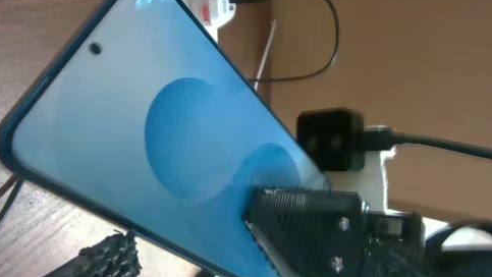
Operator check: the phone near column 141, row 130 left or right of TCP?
left

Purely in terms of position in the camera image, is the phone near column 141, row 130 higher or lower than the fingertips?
higher

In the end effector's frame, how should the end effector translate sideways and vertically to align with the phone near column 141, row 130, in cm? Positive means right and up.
-3.5, 3.0

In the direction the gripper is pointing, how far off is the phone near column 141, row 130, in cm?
2.1

